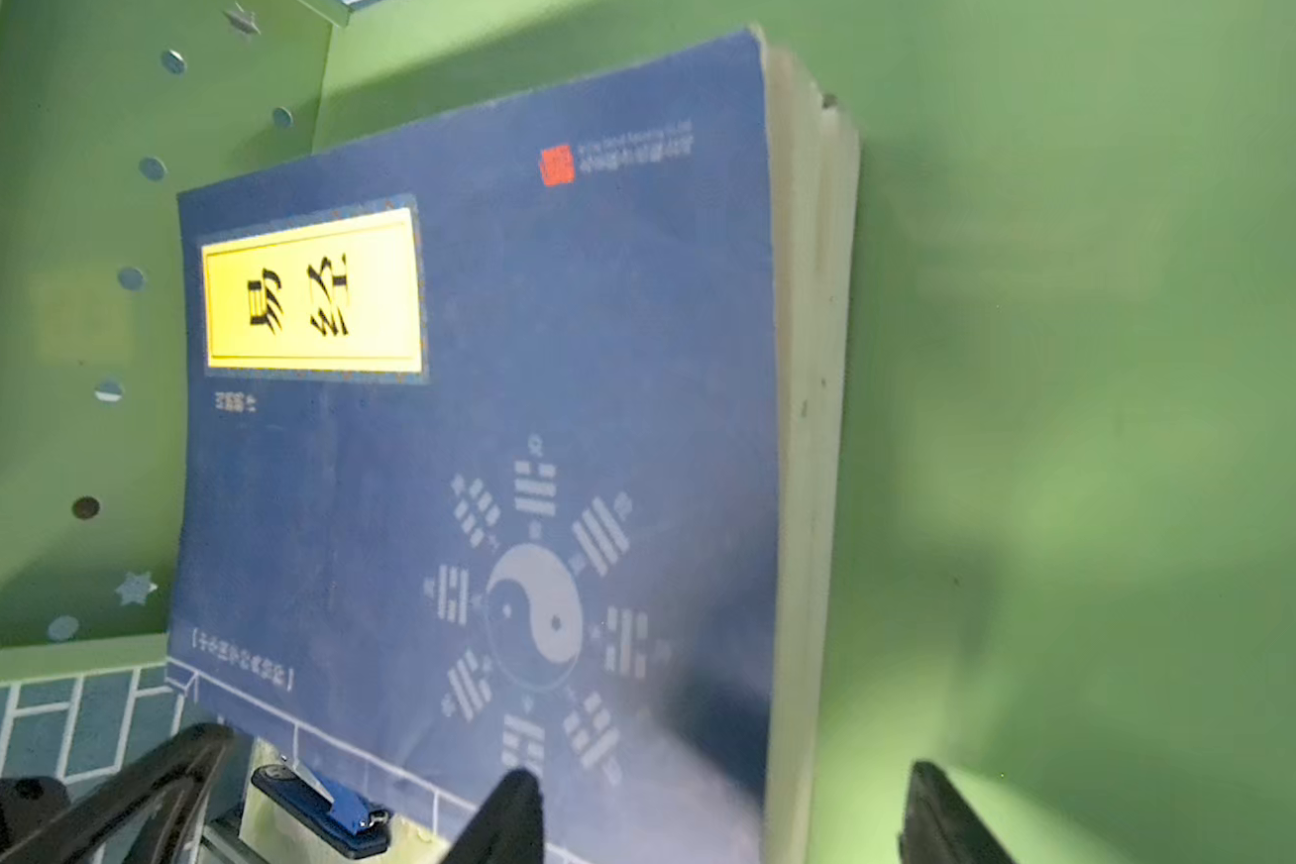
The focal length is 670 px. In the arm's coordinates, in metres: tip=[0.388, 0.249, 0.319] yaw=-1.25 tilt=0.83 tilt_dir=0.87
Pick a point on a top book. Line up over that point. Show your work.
Top book: at (519, 314)
Spot straight below the gripper: (716, 795)
Error right in the picture ≈ -0.032 m
Error up in the picture ≈ 0.071 m
Picture right, in the arm's axes = (cos(yaw), sin(yaw)) = (cos(-1.25), sin(-1.25)) = (0.315, -0.949)
Picture up, in the arm's axes = (-sin(yaw), cos(yaw)) = (0.949, 0.315)
Move = error right × picture right + error up × picture up = -0.032 × (0.315, -0.949) + 0.071 × (0.949, 0.315) = (0.057, 0.053) m
Goal = tip + move = (0.388, 0.249) + (0.057, 0.053) = (0.445, 0.302) m
Distance to move = √(0.057² + 0.053²) = 0.078 m
Already lined up (within 0.02 m)? 0.078 ≥ 0.02, so no
